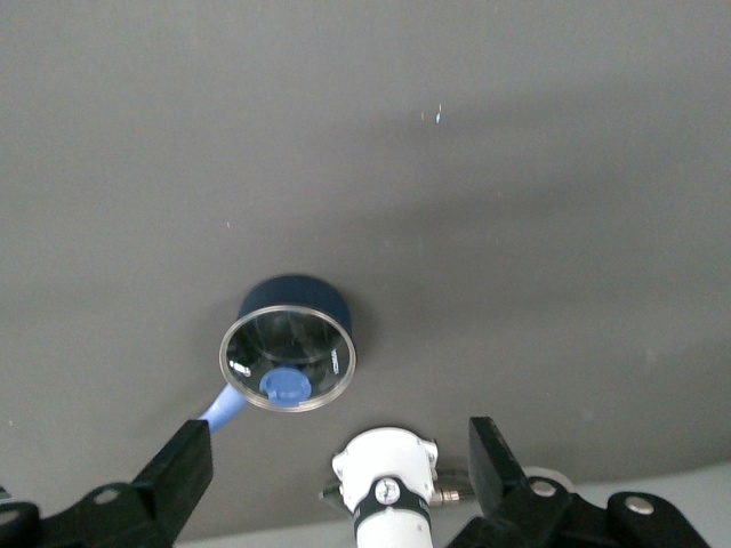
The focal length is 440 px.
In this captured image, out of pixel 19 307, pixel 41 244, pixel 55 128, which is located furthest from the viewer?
pixel 19 307

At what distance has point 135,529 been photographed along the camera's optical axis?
8.6cm

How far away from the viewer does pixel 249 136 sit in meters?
0.504

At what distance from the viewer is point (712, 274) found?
0.639 meters

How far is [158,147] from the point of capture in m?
0.503

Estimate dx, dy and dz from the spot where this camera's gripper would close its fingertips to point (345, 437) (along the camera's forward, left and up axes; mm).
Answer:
(602, 31, -214)

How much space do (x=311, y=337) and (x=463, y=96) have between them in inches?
13.35

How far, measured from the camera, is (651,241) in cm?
60.5

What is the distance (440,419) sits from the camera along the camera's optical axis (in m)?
0.757

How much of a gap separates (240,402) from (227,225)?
0.781 ft

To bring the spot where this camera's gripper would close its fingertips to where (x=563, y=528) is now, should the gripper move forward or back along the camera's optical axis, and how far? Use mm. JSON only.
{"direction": "back", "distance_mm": 69}

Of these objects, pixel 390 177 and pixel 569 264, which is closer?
pixel 390 177

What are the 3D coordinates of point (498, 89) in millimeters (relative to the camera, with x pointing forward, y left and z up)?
(494, -145, 213)

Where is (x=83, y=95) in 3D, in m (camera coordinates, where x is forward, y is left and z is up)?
(0.472, 0.307, 0.198)

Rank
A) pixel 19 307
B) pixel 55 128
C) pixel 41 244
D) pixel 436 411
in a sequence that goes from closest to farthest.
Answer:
pixel 55 128
pixel 41 244
pixel 19 307
pixel 436 411

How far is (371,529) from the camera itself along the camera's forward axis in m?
0.635

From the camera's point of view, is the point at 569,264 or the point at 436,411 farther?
the point at 436,411

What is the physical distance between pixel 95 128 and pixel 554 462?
2.970 feet

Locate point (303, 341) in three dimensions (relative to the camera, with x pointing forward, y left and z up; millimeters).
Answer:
(562, 84, -80)

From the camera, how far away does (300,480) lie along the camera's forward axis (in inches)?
32.15

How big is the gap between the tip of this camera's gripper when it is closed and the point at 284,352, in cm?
41.6

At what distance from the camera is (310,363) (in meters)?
0.573

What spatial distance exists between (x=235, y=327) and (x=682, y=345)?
0.687 meters

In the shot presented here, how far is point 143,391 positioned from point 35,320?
0.179 m

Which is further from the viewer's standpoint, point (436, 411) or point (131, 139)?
point (436, 411)

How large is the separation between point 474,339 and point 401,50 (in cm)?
41.2

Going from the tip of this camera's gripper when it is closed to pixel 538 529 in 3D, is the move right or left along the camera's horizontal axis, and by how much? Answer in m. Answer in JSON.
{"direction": "right", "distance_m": 0.044}
